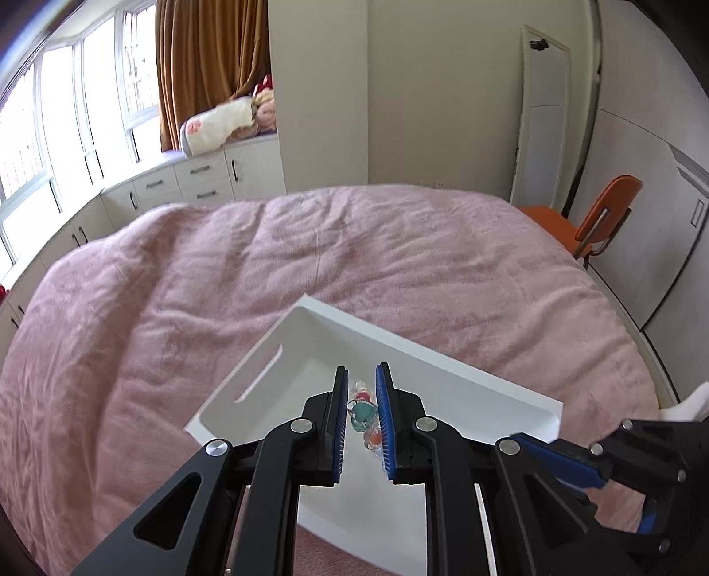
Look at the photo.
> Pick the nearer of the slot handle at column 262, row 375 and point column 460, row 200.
The slot handle at column 262, row 375.
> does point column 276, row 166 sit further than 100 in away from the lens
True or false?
False.
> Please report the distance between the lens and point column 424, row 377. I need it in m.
Approximately 0.247 m.
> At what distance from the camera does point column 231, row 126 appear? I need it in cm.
Approximately 109.6 cm.
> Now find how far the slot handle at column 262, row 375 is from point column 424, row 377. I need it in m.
Approximately 0.166 m.
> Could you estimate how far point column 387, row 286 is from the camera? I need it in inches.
Approximately 16.9 in.
